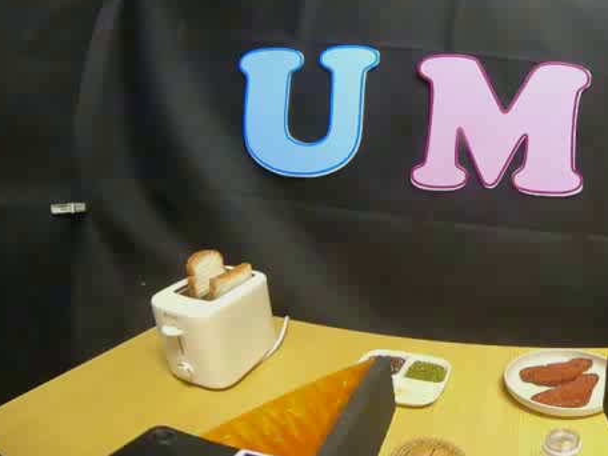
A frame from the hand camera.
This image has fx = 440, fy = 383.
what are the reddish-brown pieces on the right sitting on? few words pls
a white plate
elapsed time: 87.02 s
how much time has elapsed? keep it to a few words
87.02 s
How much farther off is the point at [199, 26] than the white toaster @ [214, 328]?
approx. 12.8 inches
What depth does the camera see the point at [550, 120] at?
approx. 28.4 inches
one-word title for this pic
Breakfast
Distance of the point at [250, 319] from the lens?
approx. 28.0 inches
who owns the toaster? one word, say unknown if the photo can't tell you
Unknown
